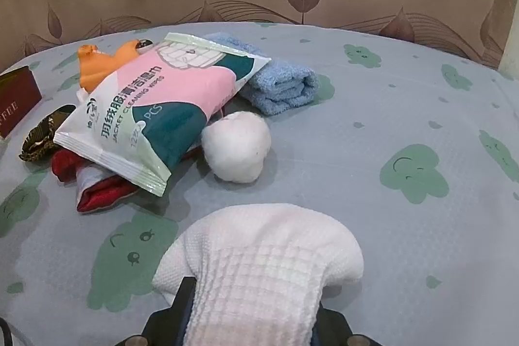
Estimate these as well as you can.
In terms of distance from the viewer, the white knitted glove @ (258,270) is, compared with the folded blue towel @ (280,83), closer.
In the frame, the orange toy @ (97,64) relative to the folded blue towel @ (280,83) is on the left.
The folded blue towel @ (280,83) is the target; the vertical direction the red-and-white cloth @ (93,188) needs to travel in the image is up.
